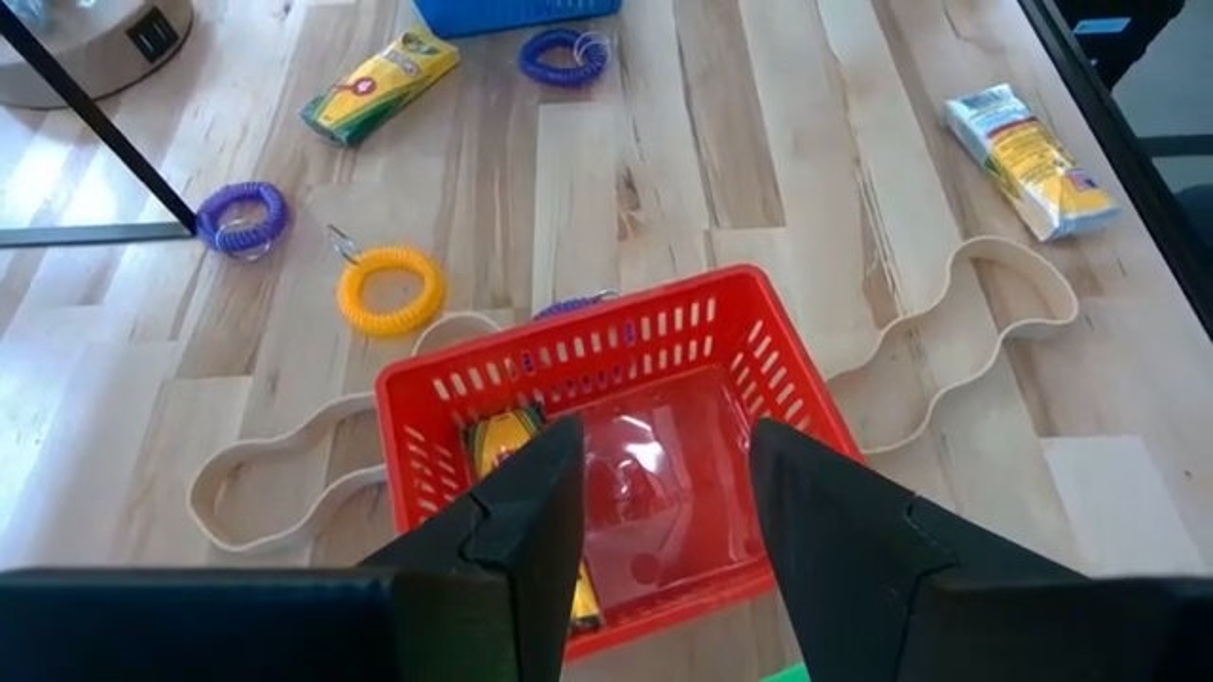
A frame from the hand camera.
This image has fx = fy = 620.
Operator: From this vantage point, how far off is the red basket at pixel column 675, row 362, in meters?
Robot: 0.27 m.
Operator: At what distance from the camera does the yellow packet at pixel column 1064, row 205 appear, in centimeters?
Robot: 29 cm.
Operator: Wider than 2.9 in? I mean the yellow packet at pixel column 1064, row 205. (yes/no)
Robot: No.
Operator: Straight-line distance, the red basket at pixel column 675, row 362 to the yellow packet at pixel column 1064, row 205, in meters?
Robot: 0.21 m.
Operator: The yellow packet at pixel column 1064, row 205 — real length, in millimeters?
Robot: 97 mm.
